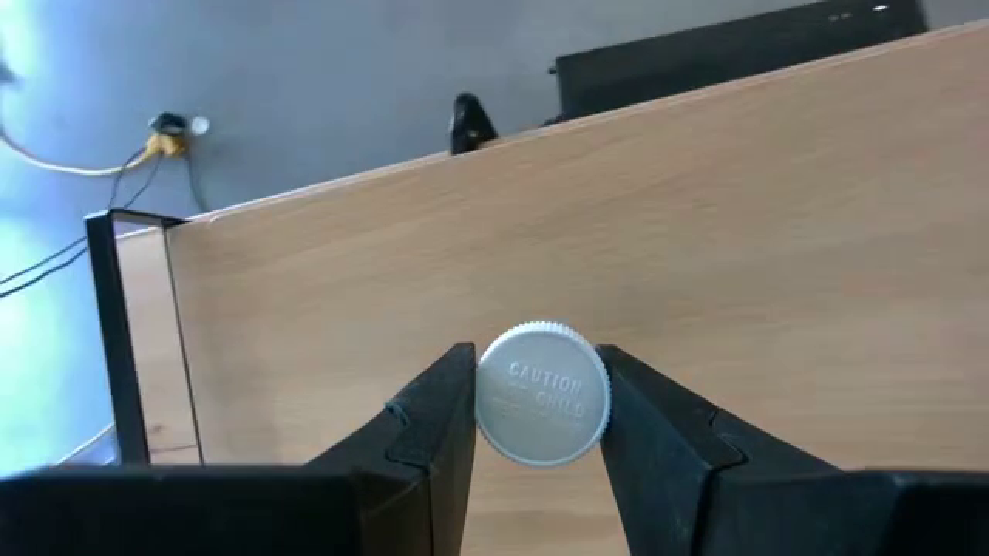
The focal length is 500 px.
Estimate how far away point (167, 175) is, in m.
1.30
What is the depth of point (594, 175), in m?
0.18
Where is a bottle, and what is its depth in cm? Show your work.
Position in the image: (540, 393)
Opposite edges: (543, 322), (543, 465)
Size in pixels = 465 - 322 = 143 px
Real size ≈ 2.7 cm
Depth = focal length · real size / size in pixels = 500 · 2.7 / 143 = 9.4 cm
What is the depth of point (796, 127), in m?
0.17
